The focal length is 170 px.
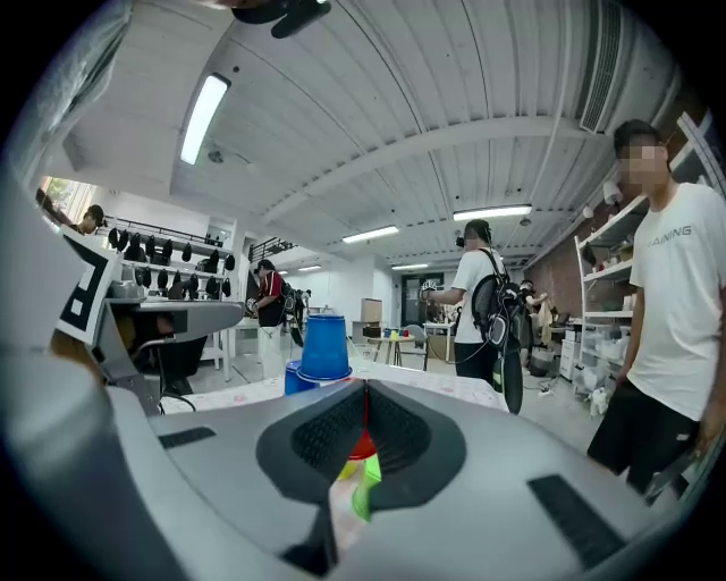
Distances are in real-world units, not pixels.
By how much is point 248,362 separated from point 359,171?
3.46 meters

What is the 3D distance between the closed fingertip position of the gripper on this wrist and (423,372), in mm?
621

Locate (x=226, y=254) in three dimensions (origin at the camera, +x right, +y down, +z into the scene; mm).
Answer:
(-2341, -668, 2346)

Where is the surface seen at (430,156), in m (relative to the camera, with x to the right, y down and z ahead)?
(0.784, -1.714, 1.702)

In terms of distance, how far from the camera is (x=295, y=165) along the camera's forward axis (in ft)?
6.23

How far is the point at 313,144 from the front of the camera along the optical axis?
1.60m

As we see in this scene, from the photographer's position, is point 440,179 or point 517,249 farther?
point 517,249

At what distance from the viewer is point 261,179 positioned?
6.849 feet

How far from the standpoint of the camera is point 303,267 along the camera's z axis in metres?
5.83

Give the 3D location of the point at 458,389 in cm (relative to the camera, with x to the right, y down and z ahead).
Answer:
(28.7, 29.7, 45.8)

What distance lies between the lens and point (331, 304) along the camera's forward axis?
539.1 cm

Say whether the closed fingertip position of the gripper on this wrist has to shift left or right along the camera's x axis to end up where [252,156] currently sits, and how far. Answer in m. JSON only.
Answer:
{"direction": "left", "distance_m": 1.483}

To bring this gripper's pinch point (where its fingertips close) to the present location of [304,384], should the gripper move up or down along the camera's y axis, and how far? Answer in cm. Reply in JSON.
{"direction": "down", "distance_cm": 6.9}

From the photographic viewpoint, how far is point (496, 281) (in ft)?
2.92

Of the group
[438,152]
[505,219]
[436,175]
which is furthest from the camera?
[505,219]

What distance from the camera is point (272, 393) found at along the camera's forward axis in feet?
1.33

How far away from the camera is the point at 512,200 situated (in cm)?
215.5

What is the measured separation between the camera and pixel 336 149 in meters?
1.68

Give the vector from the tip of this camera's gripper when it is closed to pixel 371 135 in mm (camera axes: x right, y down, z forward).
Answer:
(58, -1819, 1388)

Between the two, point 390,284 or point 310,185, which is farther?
point 390,284

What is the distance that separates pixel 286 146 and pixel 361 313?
12.069 ft

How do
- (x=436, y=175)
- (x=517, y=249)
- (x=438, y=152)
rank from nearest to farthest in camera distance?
(x=438, y=152)
(x=436, y=175)
(x=517, y=249)

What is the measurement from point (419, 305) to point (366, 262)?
2036 millimetres

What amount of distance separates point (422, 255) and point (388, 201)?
2759 millimetres

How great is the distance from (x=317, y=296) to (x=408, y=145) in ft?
15.82

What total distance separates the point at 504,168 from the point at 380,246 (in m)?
3.50

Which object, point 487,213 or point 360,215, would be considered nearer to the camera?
point 487,213
